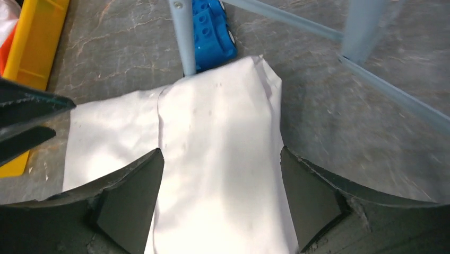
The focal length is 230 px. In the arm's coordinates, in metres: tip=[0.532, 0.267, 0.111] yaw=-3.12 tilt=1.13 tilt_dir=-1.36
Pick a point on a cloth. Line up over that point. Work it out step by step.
Cloth: pixel (207, 117)
Going straight down, the gripper lands at: (241, 158)
Offset right in the image ~ -0.032 m
Offset up in the image ~ 0.038 m
Image right, in the arm's axes = (cos(yaw), sin(yaw)) = (cos(-3.12), sin(-3.12)) = (-1.000, -0.022)
Image up, in the arm's axes = (-sin(yaw), cos(yaw)) = (0.022, -1.000)
Move = offset right * image right + offset up * image up = -0.032 * (-1.000, -0.022) + 0.038 * (0.022, -1.000) = (0.033, -0.037) m
Target = tip + move = (0.532, 0.267) + (0.033, -0.037) = (0.565, 0.230) m
Distance to move = sqrt(0.033**2 + (-0.037)**2) = 0.050 m
Already lined up (within 0.02 m)? 0.050 >= 0.02, so no
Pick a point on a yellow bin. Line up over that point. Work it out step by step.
Yellow bin: pixel (42, 13)
Going straight down, the gripper lands at: (241, 158)
Offset right in the image ~ -0.335 m
Offset up in the image ~ 0.242 m
Image right, in the arm's axes = (cos(yaw), sin(yaw)) = (cos(-3.12), sin(-3.12)) = (-1.000, -0.022)
Image up, in the arm's axes = (-sin(yaw), cos(yaw)) = (0.022, -1.000)
Move = offset right * image right + offset up * image up = -0.335 * (-1.000, -0.022) + 0.242 * (0.022, -1.000) = (0.340, -0.235) m
Target = tip + move = (0.532, 0.267) + (0.340, -0.235) = (0.872, 0.032) m
Distance to move = sqrt(0.340**2 + (-0.235)**2) = 0.413 m
Already lined up (within 0.02 m)? 0.413 >= 0.02, so no
